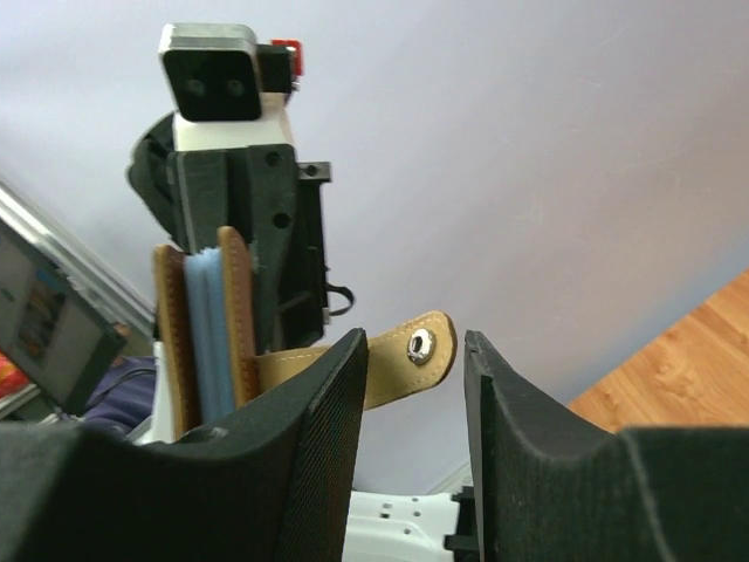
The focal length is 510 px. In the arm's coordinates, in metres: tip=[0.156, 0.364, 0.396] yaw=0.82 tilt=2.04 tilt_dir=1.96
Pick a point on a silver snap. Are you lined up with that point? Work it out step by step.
Silver snap: pixel (421, 338)
Where the gripper would land if lowered vertically: below the image
Offset right in the image ≈ 0.006 m
Offset up in the image ≈ -0.012 m (as if seen from straight overhead; perspective puts the point's pixel above the landing spot)
Image right, in the arm's axes = (cos(yaw), sin(yaw)) = (cos(0.82), sin(0.82)) = (0.682, 0.731)
Image up, in the arm's axes = (-sin(yaw), cos(yaw)) = (-0.731, 0.682)
Move = offset right × image right + offset up × image up = 0.006 × (0.682, 0.731) + (-0.012) × (-0.731, 0.682) = (0.013, -0.004) m
Goal = tip + move = (0.156, 0.364) + (0.013, -0.004) = (0.169, 0.360) m
Length of the move = √(0.013² + (-0.004)²) = 0.014 m
Lined up (within 0.02 m)? 0.014 < 0.02, so yes
